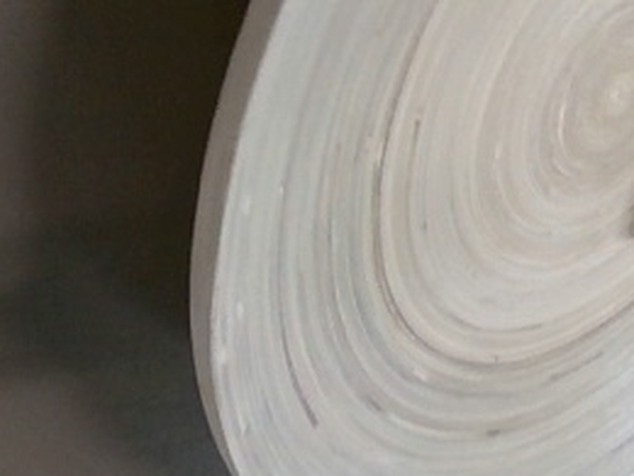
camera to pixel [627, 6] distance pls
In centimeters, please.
25 cm
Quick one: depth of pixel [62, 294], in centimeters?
21 cm
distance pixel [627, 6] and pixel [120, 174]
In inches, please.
6 in
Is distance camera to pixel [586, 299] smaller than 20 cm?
no
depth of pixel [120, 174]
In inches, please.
8 in
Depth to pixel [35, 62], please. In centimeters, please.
18 cm
